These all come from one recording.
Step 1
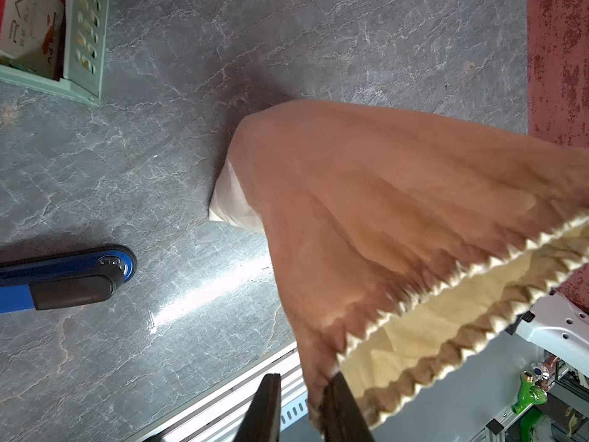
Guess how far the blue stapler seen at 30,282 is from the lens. 25.1 cm.
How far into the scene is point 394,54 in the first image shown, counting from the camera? 39.1 cm.
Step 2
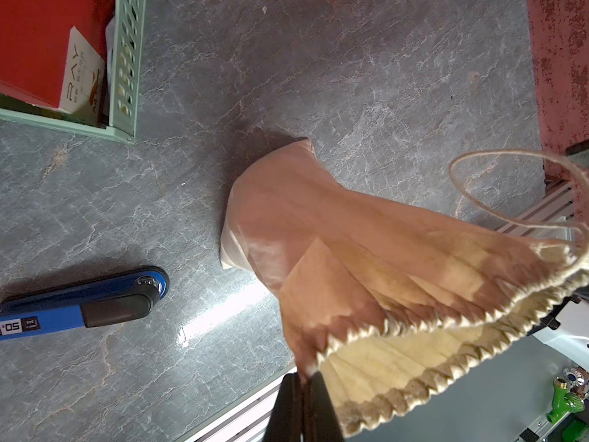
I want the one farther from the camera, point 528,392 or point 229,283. Point 528,392.
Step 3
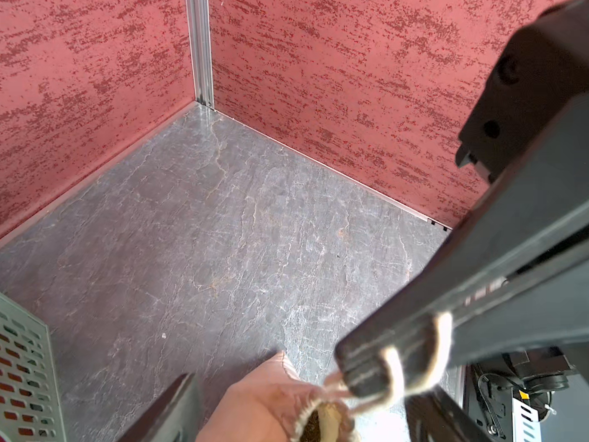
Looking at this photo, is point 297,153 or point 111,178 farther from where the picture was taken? Point 297,153.
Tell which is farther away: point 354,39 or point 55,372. Point 354,39.
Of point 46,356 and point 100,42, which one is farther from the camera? Point 100,42.
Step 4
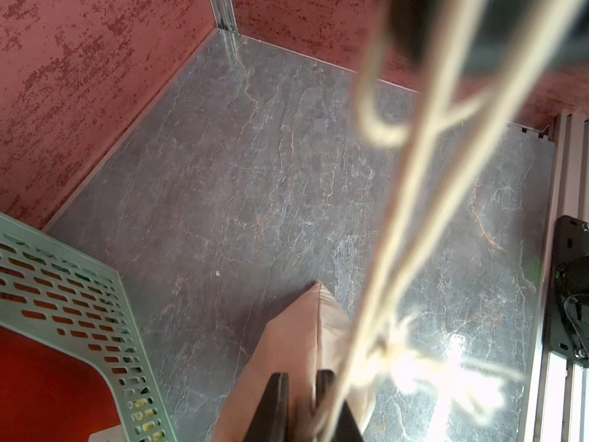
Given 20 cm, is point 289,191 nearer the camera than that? Nope.
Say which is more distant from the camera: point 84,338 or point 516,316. Point 516,316.
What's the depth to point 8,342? 22.4 cm.
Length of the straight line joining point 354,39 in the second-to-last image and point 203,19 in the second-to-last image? 33.5 cm.
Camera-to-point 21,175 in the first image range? 27.3 cm.
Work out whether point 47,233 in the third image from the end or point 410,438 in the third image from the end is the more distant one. Point 410,438 in the third image from the end.
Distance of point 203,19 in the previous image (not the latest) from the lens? 62.3 cm.
